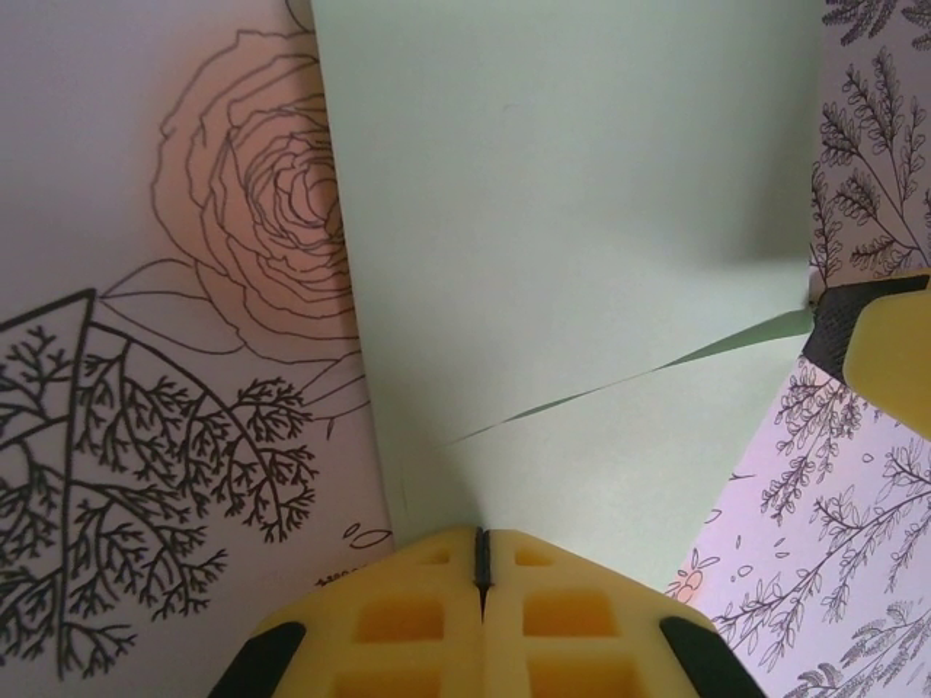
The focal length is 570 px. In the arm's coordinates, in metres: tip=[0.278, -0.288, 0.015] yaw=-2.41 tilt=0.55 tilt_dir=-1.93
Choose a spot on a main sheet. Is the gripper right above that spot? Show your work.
Main sheet: pixel (568, 218)
Going straight down, the gripper lands at: (476, 551)
Error right in the picture ≈ 0.017 m
Error up in the picture ≈ 0.055 m
Picture right, in the arm's axes = (cos(yaw), sin(yaw)) = (cos(-2.41), sin(-2.41)) = (-0.744, -0.668)
Picture up, in the arm's axes = (-sin(yaw), cos(yaw)) = (0.668, -0.744)
Move = error right * picture right + error up * picture up = 0.017 * (-0.744, -0.668) + 0.055 * (0.668, -0.744) = (0.024, -0.052) m
Goal = tip + move = (0.278, -0.288) + (0.024, -0.052) = (0.302, -0.340) m
Distance to move = sqrt(0.024^2 + (-0.052)^2) = 0.057 m
Lined up (within 0.02 m)? 0.057 >= 0.02, so no
